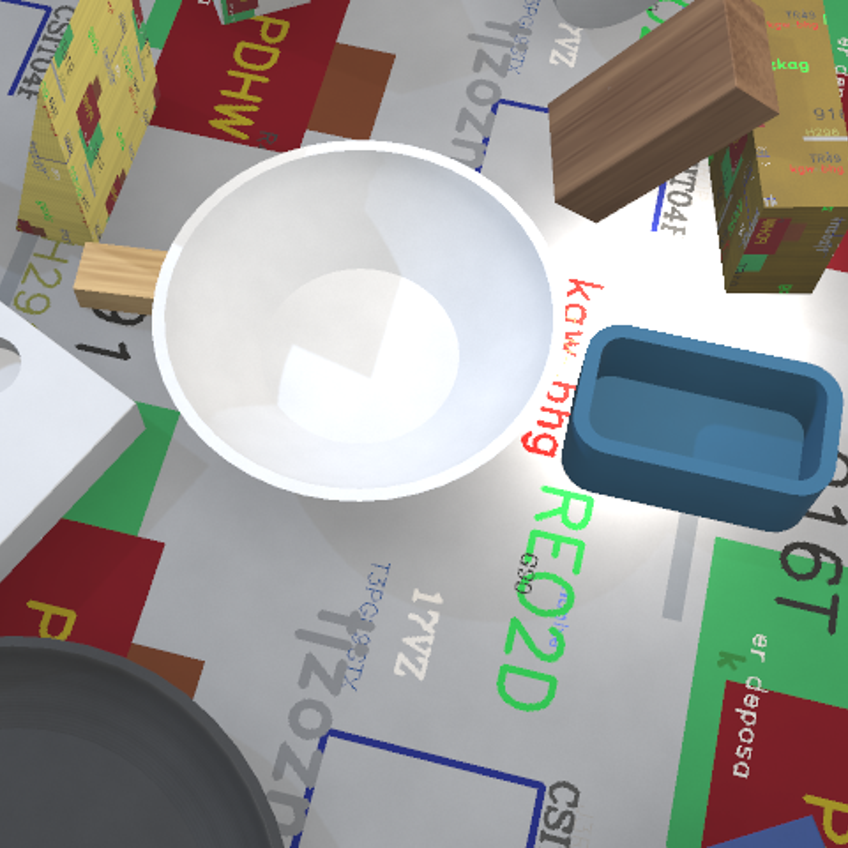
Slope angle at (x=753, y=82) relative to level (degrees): 38 deg
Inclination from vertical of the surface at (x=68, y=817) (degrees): 90 deg
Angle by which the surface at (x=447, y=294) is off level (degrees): 39 deg
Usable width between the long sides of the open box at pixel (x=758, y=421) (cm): 4 cm
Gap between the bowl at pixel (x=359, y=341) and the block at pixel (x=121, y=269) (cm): 2 cm
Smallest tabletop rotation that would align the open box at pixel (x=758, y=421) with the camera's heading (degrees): 81 deg
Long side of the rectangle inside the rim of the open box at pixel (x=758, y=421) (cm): 9 cm
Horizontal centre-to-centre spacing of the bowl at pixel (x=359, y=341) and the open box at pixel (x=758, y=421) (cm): 14 cm
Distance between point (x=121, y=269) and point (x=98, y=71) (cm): 8 cm
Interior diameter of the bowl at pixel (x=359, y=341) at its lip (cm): 15 cm
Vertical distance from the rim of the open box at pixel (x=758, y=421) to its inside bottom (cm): 3 cm
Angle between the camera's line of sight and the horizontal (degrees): 65 deg
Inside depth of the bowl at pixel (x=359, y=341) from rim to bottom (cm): 4 cm
